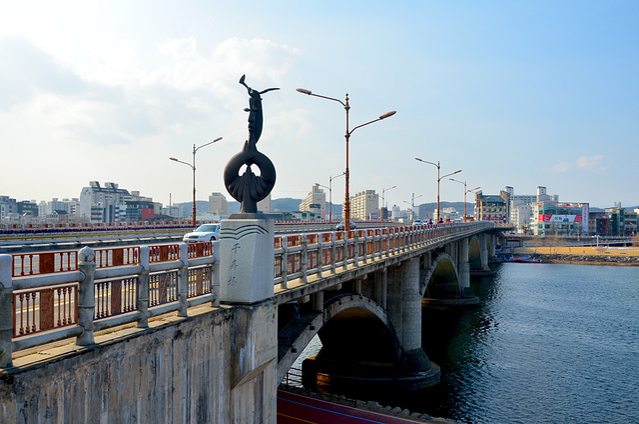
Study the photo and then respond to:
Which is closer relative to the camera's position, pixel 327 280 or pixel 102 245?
pixel 327 280

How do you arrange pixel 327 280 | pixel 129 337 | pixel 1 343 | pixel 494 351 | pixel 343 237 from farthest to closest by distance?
1. pixel 494 351
2. pixel 343 237
3. pixel 327 280
4. pixel 129 337
5. pixel 1 343

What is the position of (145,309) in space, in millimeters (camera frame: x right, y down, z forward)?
(-2854, 1595, 7980)

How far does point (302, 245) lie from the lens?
14547 millimetres

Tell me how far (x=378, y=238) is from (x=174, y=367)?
52.1ft

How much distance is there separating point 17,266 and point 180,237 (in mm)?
14286

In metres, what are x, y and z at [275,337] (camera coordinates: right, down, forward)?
(-1.08, 3.04, 11.81)

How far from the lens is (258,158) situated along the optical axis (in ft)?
36.8

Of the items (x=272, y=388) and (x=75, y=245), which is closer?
(x=272, y=388)

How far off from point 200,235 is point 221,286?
16486 mm

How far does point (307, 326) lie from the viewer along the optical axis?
57.5ft

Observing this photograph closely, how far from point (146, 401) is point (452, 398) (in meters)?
25.2

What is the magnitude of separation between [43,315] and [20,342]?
26.6 inches

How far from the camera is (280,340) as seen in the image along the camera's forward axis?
16.5 metres

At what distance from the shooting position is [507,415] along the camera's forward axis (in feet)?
87.7

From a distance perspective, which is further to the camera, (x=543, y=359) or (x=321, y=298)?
(x=543, y=359)

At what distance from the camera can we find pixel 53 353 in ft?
21.2

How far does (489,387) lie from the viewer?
3100 cm

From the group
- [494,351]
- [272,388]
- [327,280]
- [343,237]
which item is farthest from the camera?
[494,351]

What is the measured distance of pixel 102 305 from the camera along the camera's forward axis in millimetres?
7617

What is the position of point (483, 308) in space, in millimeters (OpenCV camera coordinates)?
(19649, 11527, 58281)

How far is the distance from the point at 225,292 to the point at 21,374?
16.2 feet

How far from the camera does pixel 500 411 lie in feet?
89.4
